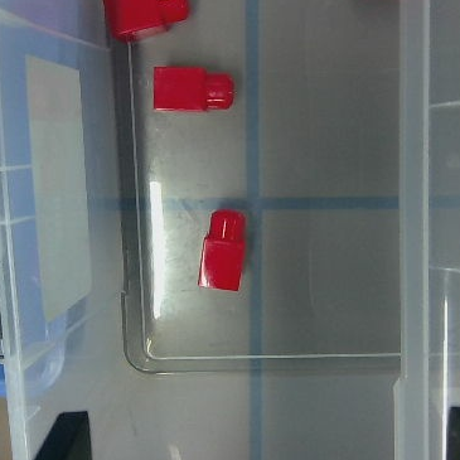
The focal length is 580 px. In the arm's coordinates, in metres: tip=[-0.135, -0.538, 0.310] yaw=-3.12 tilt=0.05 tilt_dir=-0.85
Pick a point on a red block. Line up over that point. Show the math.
Red block: pixel (182, 88)
Where the gripper would land: (251, 255)
Gap right in the picture ≈ -0.047 m
Gap up in the picture ≈ 0.126 m
Picture right, in the arm's axes = (cos(yaw), sin(yaw)) = (cos(-3.12), sin(-3.12)) = (-1.000, -0.022)
Picture up, in the arm's axes = (-sin(yaw), cos(yaw)) = (0.022, -1.000)
Move = gap right * picture right + gap up * picture up = -0.047 * (-1.000, -0.022) + 0.126 * (0.022, -1.000) = (0.050, -0.125) m
Target = tip + move = (-0.135, -0.538) + (0.050, -0.125) = (-0.085, -0.663) m
Length of the move = sqrt(0.050^2 + (-0.125)^2) = 0.135 m
Lined up already (within 0.02 m)? 0.135 >= 0.02, so no
